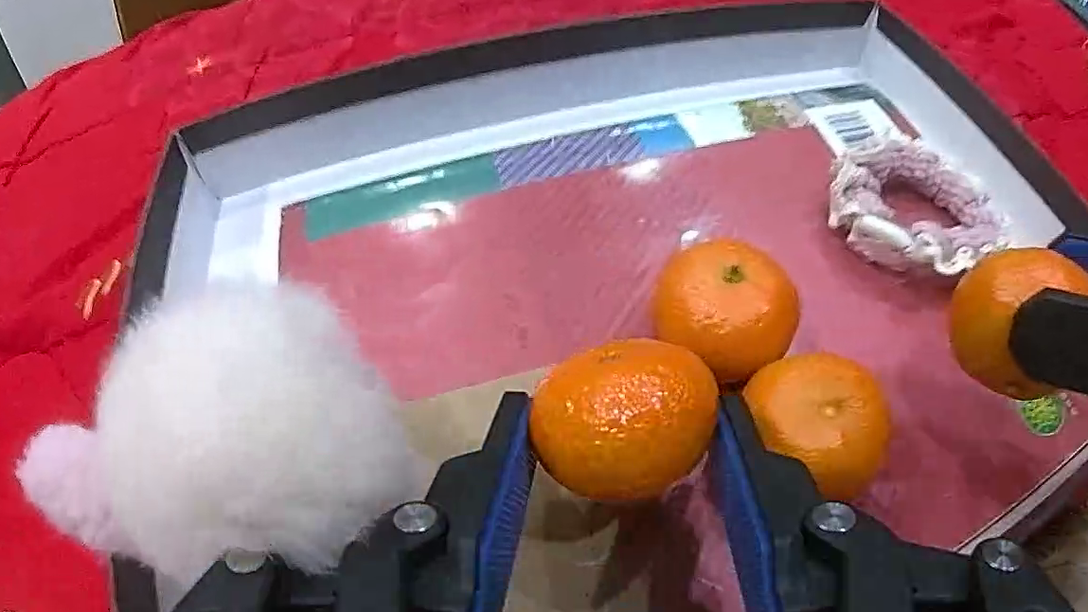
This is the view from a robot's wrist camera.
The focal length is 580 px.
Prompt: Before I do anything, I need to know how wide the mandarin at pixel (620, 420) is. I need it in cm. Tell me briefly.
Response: Something like 3.6 centimetres.

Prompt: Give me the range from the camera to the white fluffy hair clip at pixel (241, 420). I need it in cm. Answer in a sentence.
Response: I'd say 6.4 centimetres.

